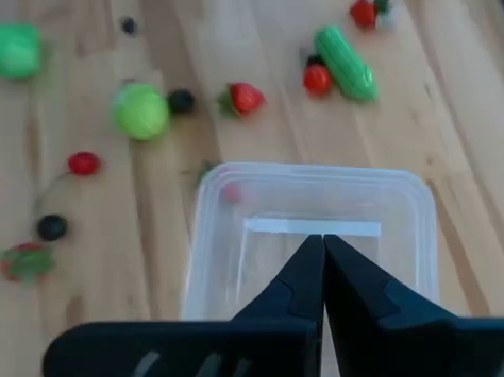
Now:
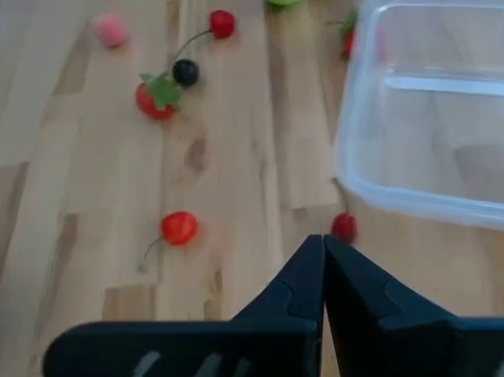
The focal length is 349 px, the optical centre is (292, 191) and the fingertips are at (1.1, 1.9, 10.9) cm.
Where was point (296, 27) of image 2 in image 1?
[160, 157]
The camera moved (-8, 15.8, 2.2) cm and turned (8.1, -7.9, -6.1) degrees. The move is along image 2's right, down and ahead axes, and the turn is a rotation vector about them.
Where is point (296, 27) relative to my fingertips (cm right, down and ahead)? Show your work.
In image 1: (160, 157)
Lens distortion: small
With the camera's turn undone = (160, 157) rotated by (-8.1, 7.9, 6.1) degrees = (215, 196)
Disparity in y = 196 − 27 = 169 px
Pixels from centre = 196 − 191 = 5 px
Depth = (focal length × move down − pixels from centre × move ahead) / disparity = (349 × 15.8 − 5 × 2.2) / 169 = (5514.2 − 11) / 169 = 5503.2 / 169 = 32.6 cm
Right of the camera = (x − centre x) × depth / focal length = (296 − 292) × 32.6 / 349 = 0.4 cm
Down from the camera = (y − centre y) × depth / focal length = (27 − 191) × 32.6 / 349 = -15.3 cm
Offset = (right, down, depth) − fingertips = (0.4, -15.3, 32.6) − (1.1, 1.9, 10.9) = (-0.7, -17.2, 21.7) cm
Between the fingers? no
